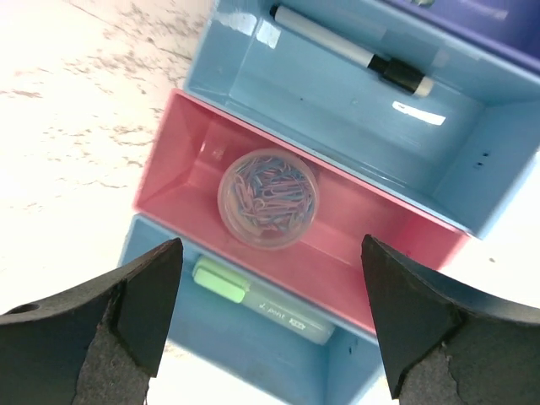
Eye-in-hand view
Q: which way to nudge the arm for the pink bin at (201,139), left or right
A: left
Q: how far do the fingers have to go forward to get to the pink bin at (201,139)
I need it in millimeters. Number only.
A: 107
